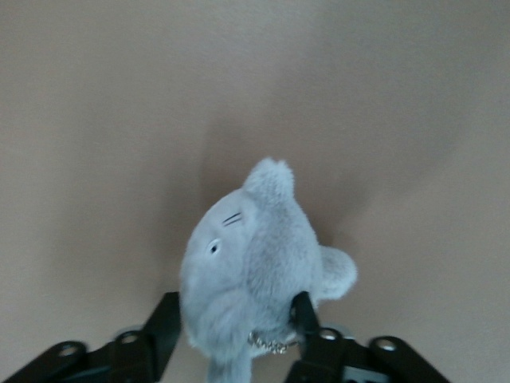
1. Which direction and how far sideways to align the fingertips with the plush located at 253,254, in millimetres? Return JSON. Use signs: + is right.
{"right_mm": 9}
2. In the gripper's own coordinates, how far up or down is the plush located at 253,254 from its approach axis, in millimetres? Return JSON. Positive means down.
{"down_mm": -34}
